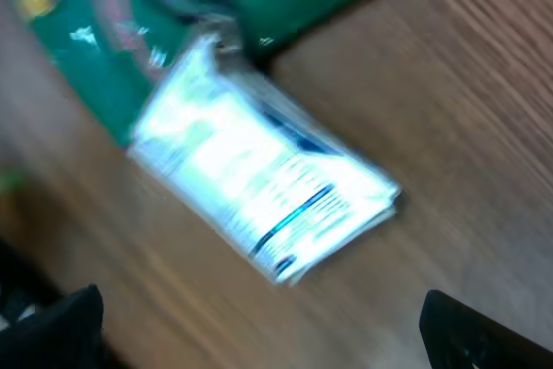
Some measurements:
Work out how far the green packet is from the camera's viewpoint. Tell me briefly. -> Close to 17.0 centimeters.
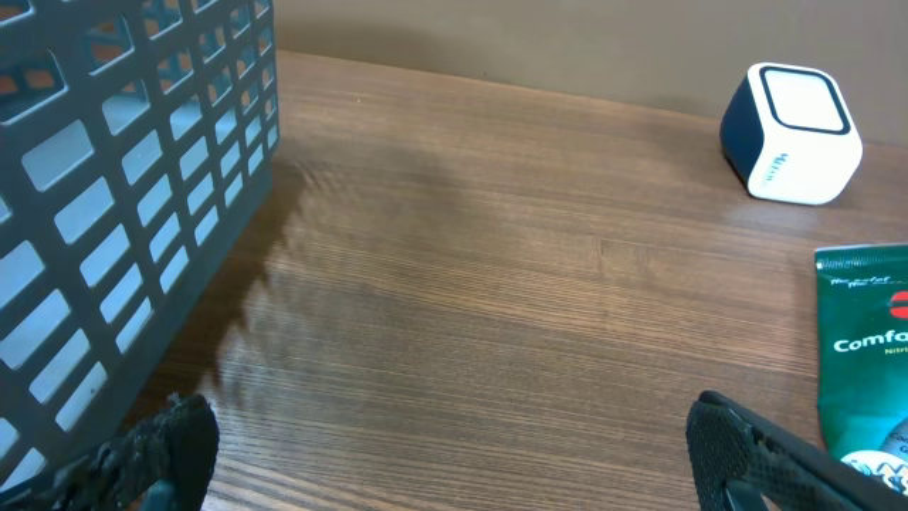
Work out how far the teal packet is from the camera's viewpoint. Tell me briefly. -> Close to 26.1 centimeters.
